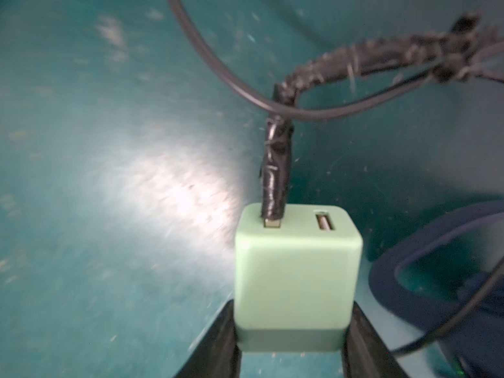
How wide must the gripper open to fit around the green adapter?
Answer:
The true width of the green adapter is 40 mm.
camera to the green adapter distance pls
Answer:
The range from the camera to the green adapter is 69 mm.
